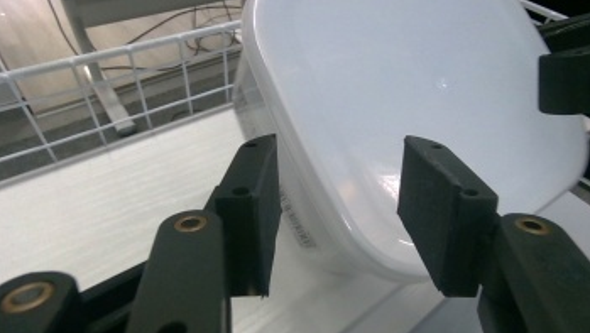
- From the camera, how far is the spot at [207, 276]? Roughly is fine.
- 6 cm
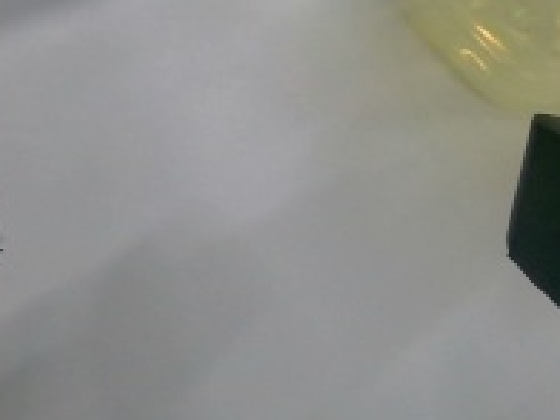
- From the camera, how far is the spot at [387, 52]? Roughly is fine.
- 17 cm
